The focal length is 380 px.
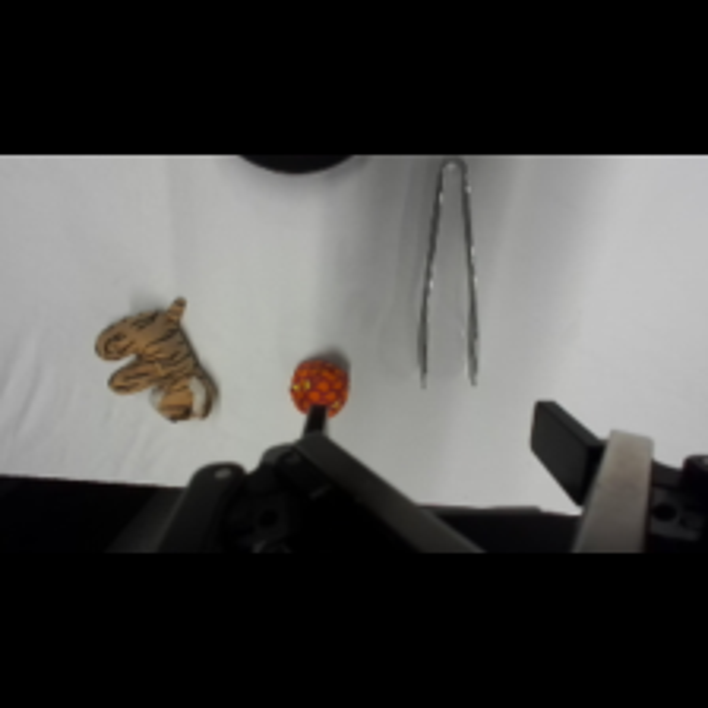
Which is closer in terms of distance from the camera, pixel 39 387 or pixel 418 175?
pixel 418 175

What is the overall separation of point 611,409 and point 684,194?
9.54 inches

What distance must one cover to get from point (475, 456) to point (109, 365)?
0.468 m

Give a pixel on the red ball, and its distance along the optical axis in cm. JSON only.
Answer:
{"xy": [317, 384], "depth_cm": 40.9}

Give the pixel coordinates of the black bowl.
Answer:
(298, 162)

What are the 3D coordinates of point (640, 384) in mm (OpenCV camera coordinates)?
(338, 30, 454)

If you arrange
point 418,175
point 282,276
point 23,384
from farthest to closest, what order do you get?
point 23,384, point 282,276, point 418,175

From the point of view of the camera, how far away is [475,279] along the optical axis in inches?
16.22

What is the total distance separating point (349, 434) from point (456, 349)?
0.171 metres

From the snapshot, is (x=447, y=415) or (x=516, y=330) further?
(x=447, y=415)

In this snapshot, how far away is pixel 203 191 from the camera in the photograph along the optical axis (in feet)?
1.258

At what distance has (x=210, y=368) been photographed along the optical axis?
457mm

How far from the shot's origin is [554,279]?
41.1cm

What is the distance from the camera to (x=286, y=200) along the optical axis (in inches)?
15.19

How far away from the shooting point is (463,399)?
0.467 metres

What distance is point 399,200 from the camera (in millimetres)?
384

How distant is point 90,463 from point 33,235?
291 mm

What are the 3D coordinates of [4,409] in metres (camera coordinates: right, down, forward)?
(-0.440, 0.063, 0.480)

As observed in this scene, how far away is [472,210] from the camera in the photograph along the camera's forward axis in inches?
15.17
